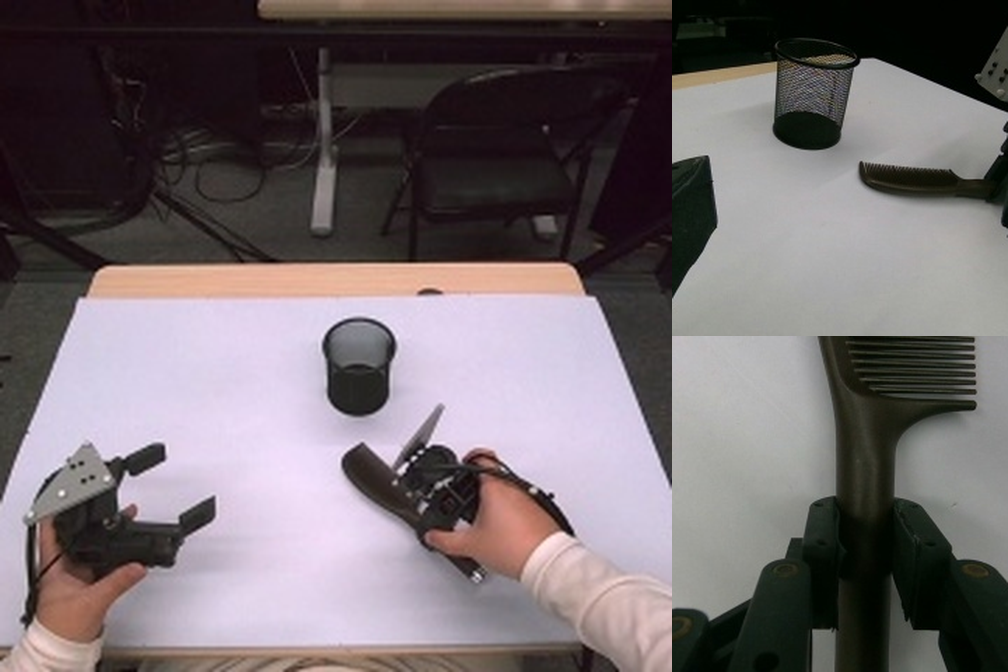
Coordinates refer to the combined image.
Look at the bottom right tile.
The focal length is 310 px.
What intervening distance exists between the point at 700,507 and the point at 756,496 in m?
0.023

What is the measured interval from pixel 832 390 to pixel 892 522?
40 mm

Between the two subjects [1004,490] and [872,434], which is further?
[1004,490]

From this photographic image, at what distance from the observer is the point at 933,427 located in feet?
0.346

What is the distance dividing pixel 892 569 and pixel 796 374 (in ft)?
0.238

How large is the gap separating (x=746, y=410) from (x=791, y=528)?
4.6cm

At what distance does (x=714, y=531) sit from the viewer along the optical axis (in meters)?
0.118

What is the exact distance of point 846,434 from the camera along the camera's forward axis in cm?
8.1

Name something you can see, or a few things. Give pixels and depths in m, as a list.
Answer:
- comb (867, 455): 0.080 m

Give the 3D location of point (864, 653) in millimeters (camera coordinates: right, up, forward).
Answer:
(7, -43, 88)

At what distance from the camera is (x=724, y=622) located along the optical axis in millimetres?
63

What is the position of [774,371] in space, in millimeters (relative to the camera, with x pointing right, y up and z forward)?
(-23, 46, 105)

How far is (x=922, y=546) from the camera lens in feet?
0.222

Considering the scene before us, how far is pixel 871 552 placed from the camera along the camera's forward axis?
0.084m

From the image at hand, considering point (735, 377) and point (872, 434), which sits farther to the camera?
point (735, 377)

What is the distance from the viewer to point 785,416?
4.25 inches

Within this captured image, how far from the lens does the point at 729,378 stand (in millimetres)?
107
